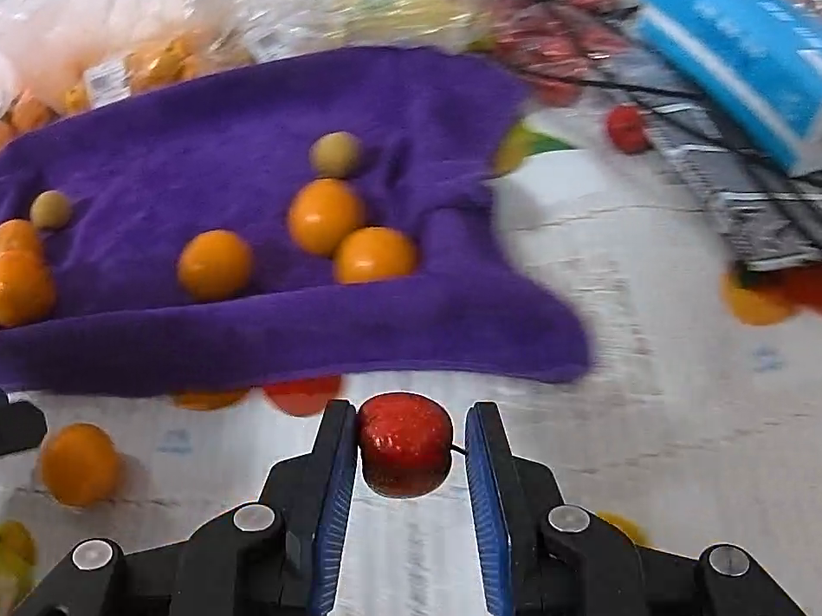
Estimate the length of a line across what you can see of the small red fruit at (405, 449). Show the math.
Real size ~ 2.5 cm
Edge pixels: (403, 391), (408, 499)
Apparent size = sqrt((408 - 403)**2 + (499 - 391)**2) = 108 px
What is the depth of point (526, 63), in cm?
30.5
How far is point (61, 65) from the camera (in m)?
0.35
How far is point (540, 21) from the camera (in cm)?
31.4
